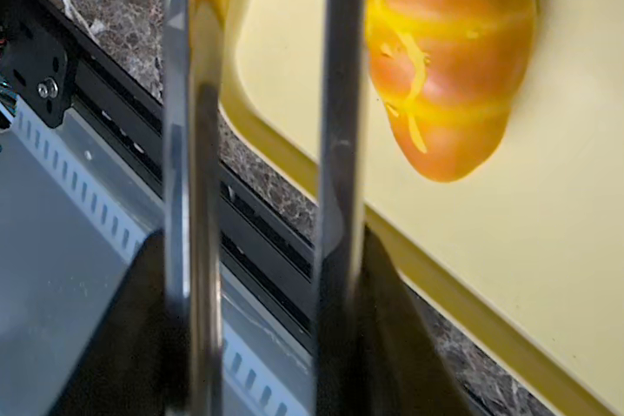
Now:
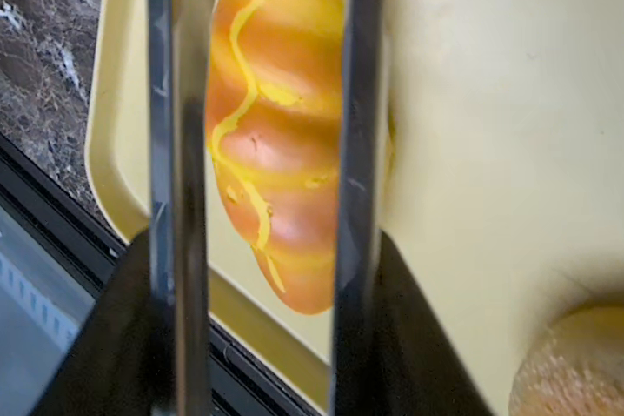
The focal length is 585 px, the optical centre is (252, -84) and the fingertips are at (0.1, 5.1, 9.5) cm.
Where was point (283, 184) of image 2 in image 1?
[444, 34]
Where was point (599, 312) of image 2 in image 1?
out of view
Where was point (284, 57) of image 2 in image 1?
out of view
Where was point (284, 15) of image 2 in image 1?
out of view
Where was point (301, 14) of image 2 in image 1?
out of view
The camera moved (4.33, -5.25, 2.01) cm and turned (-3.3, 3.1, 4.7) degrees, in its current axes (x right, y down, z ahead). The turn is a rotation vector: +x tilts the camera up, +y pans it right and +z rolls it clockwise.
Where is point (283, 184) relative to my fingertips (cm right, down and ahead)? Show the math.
Match in image 1: (444, 34)
Lens distortion: small
Without the rotation = (444, 34) rotated by (3.3, -3.1, -4.7) degrees = (415, -17)
Disparity in y = -17 - 184 = -201 px
Pixels from centre = -17 - (-84) = 67 px
Depth = (focal length * move down - pixels from centre * move ahead) / disparity = (585 * (-5.25) - 67 * 2.01) / (-201) = (-3071.25 - 134.67) / (-201) = -3205.92 / (-201) = 15.9 cm
Right of the camera: about 0.8 cm
Down from the camera: about 6.8 cm
From the fingertips = (right, down, depth) - fingertips = (0.8, 6.8, 15.9) - (0.1, 5.1, 9.5) = (0.7, 1.7, 6.4) cm
If I closed now, would that point be between the fingertips? no
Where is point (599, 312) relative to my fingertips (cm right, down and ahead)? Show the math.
Match in image 1: out of view, so can't triangulate
Depth by eye: about 15.7 cm
Right of the camera: about 9.3 cm
Down from the camera: about 9.9 cm
From the fingertips = (right, down, depth) - fingertips = (9.3, 9.9, 15.7) - (0.1, 5.1, 9.5) = (9.2, 4.8, 6.2) cm
If I closed now, would that point be between the fingertips? no
